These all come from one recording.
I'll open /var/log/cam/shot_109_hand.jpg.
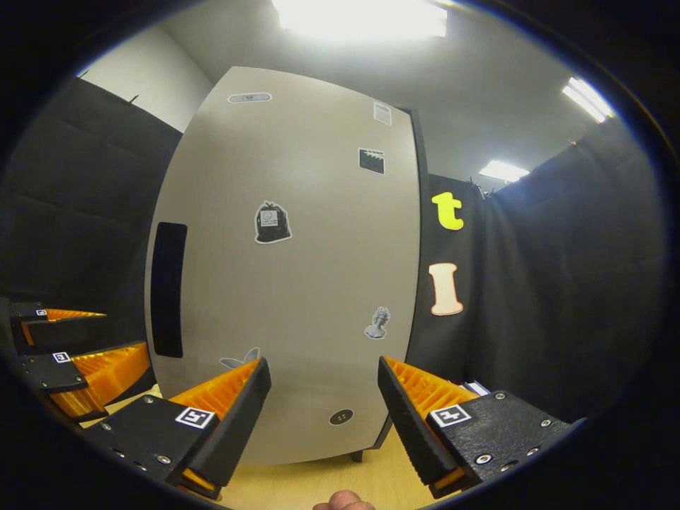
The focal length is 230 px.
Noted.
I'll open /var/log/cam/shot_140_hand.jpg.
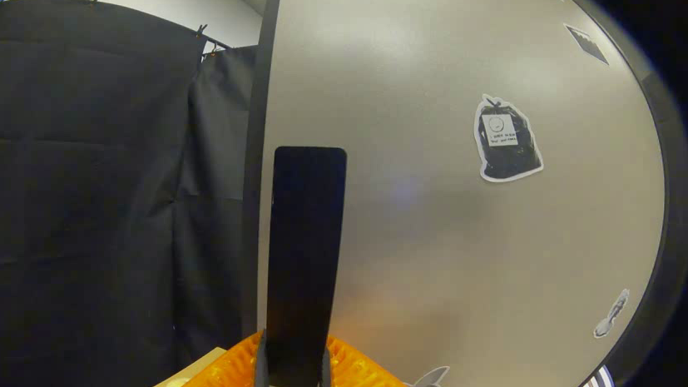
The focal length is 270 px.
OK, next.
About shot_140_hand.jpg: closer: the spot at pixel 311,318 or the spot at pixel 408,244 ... The spot at pixel 311,318.
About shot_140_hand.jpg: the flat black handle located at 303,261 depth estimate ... 11.3 cm.
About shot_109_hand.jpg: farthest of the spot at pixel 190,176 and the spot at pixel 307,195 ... The spot at pixel 307,195.
